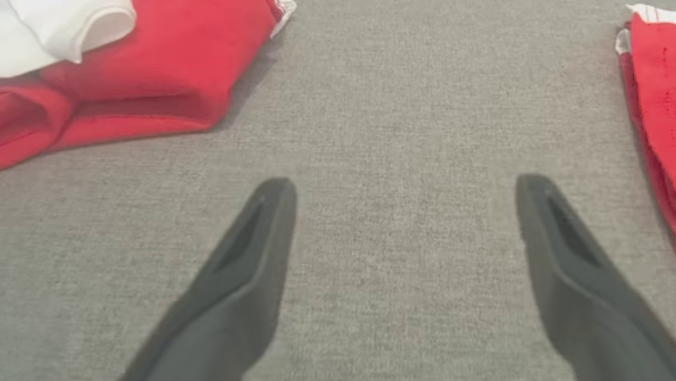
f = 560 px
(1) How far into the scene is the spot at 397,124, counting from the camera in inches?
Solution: 9.4
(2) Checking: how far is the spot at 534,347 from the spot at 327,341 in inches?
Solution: 2.5
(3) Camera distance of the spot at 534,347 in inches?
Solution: 6.8
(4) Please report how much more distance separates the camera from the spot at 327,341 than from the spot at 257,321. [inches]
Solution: 3.7
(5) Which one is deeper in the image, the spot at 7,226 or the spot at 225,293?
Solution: spot at 7,226
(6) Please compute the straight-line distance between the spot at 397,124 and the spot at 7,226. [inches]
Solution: 5.9
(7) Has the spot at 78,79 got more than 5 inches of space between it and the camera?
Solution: Yes.
